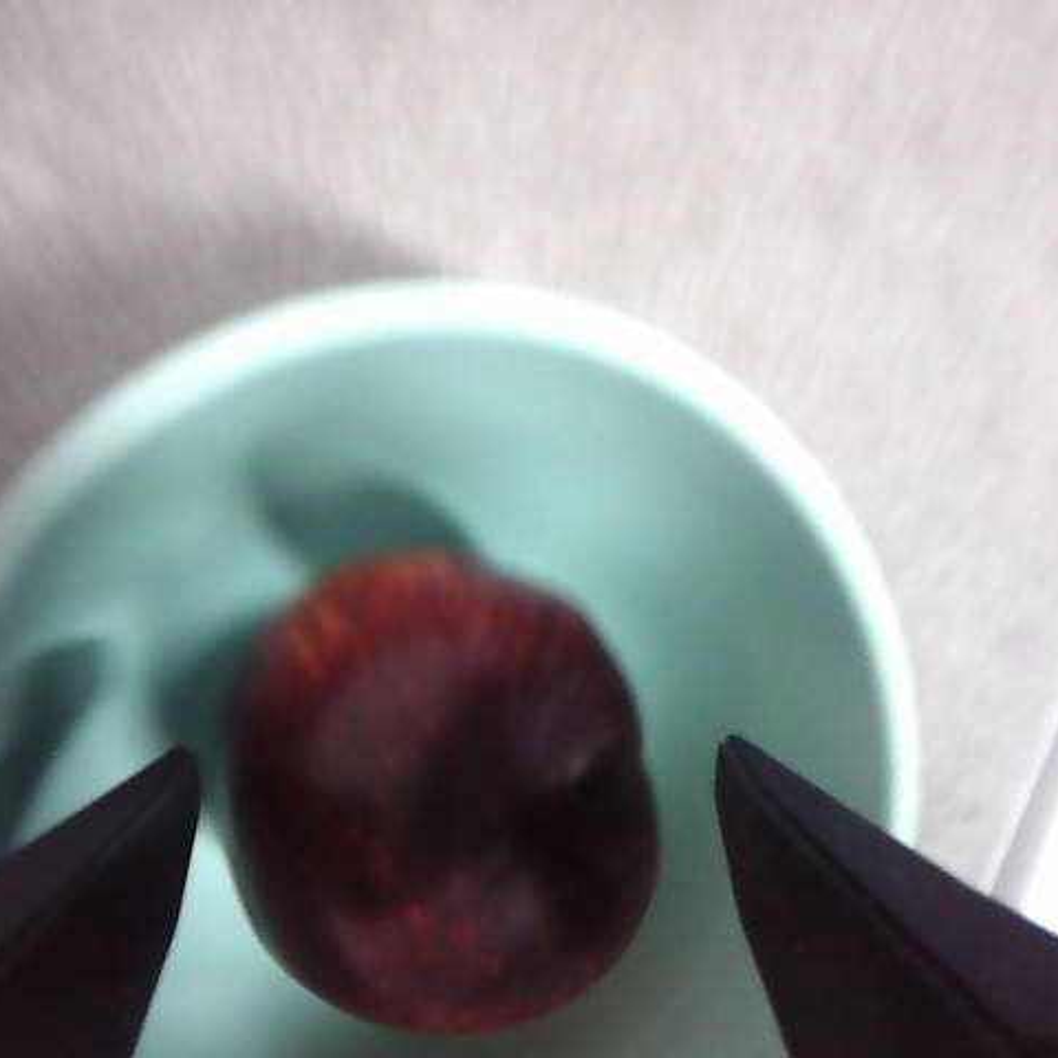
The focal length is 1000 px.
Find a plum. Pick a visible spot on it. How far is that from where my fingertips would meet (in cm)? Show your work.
Where the fingertips would meet: pixel (470, 770), depth ~ 12.3 cm
Plum: pixel (444, 818), depth ~ 10.4 cm
Forward = object depth - fingertip depth = 10.4 - 12.3 = -1.9 cm
Right of the fingertips ~ -0.3 cm
Down from the fingertips ~ 0.0 cm
Total distance = sqrt(forward**2 + right**2 + down**2) = sqrt((-1.9)**2 + (-0.3)**2 + 0.0**2) = 1.9 cm
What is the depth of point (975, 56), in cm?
19.2
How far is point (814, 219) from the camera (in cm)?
18.7
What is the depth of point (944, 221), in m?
0.193
